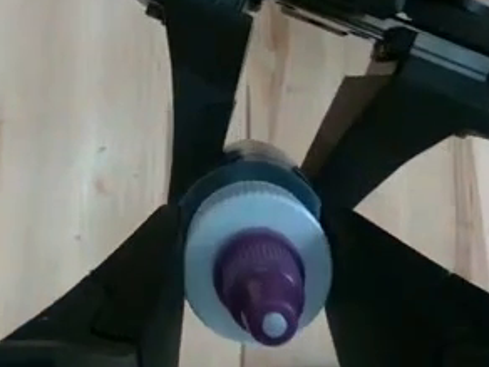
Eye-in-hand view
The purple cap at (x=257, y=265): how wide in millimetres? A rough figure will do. 17 mm wide.
